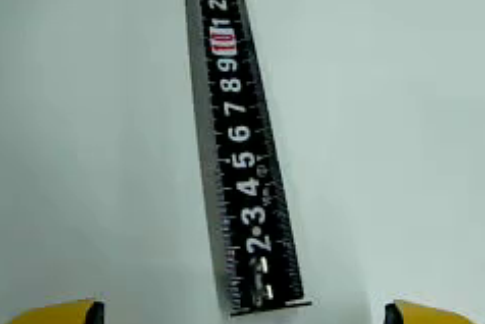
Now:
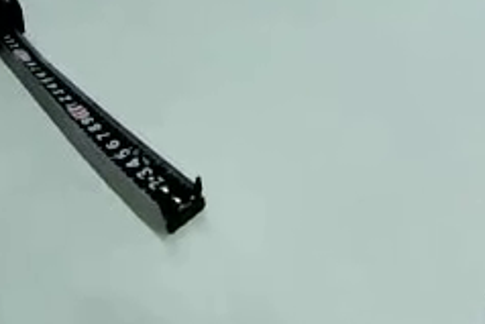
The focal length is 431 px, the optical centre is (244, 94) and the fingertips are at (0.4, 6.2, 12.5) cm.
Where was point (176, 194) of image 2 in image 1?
[267, 257]
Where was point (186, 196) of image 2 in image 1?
[276, 272]
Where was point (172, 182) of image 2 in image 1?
[272, 232]
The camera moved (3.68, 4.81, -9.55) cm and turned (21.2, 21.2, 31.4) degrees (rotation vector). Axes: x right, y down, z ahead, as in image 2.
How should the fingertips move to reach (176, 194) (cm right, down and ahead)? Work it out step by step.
Match in image 1: (267, 257)
Lens distortion: small
Corrected for the turn = (267, 257) rotated by (-21.2, -21.2, -31.4) degrees = (253, 475)
Disparity in y = 475 - 194 = 281 px
Pixels from centre = 475 - 94 = 381 px
Depth = (focal length * move down - pixels from centre * move ahead) / disparity = (431 * 4.81 - 381 * (-9.55)) / 281 = (2073.11 - (-3638.55)) / 281 = 5711.66 / 281 = 20.3 cm
Right of the camera ≈ -3.3 cm
Down from the camera ≈ 4.9 cm
Offset = (right, down, depth) - fingertips = (-3.3, 4.9, 20.3) - (0.4, 6.2, 12.5) = (-3.7, -1.3, 7.8) cm
Is that point where the fingertips would close? no
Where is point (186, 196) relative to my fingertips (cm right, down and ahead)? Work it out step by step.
Match in image 1: (276, 272)
Lens distortion: large, but it mostly cancels out here
Corrected for the turn = (276, 272) rotated by (-21.2, -21.2, -31.4) degrees = (272, 484)
Disparity in y = 484 - 196 = 288 px
Pixels from centre = 484 - 94 = 390 px
Depth = (focal length * move down - pixels from centre * move ahead) / disparity = (431 * 4.81 - 390 * (-9.55)) / 288 = (2073.11 - (-3724.5)) / 288 = 5797.61 / 288 = 20.1 cm
Right of the camera ≈ -2.8 cm
Down from the camera ≈ 4.9 cm
Offset = (right, down, depth) - fingertips = (-2.8, 4.9, 20.1) - (0.4, 6.2, 12.5) = (-3.2, -1.3, 7.6) cm
Is that point where the fingertips would close? no
